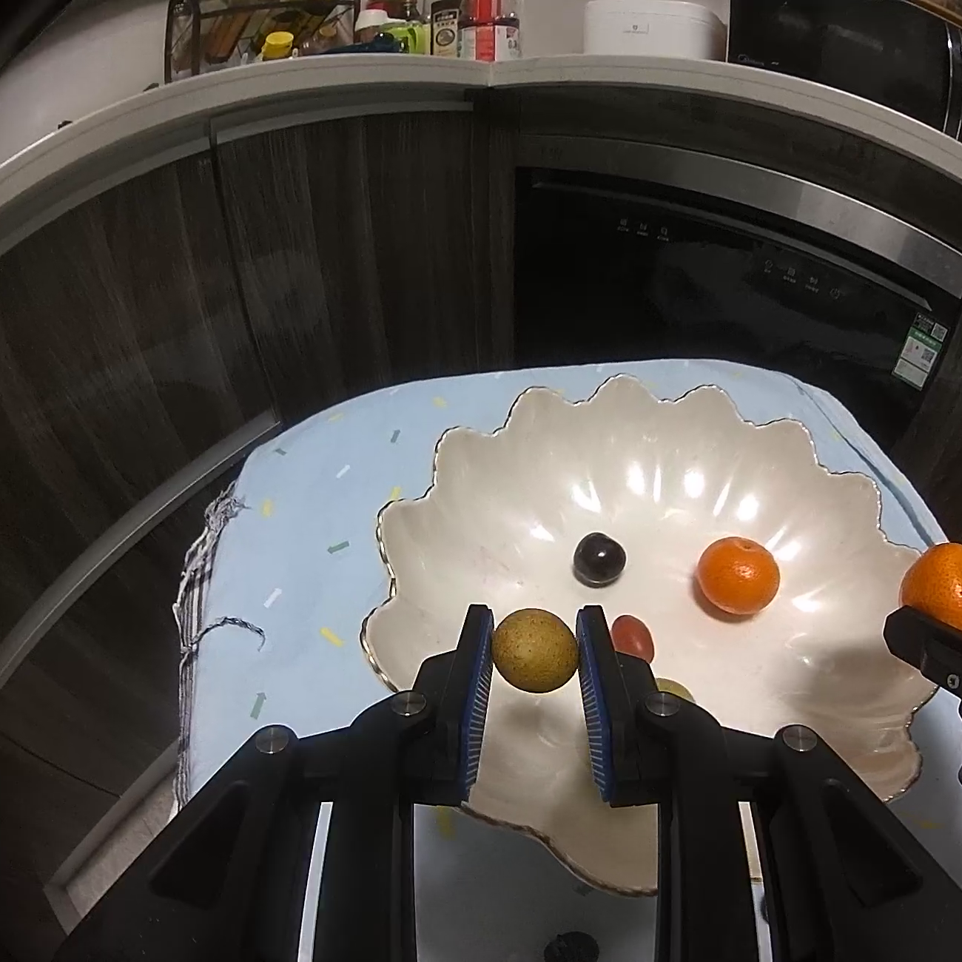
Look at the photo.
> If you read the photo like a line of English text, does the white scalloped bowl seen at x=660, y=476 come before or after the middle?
after
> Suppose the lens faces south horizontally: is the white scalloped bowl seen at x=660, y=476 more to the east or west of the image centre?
west
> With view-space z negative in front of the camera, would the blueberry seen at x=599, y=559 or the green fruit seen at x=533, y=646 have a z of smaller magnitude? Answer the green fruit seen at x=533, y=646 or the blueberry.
the green fruit
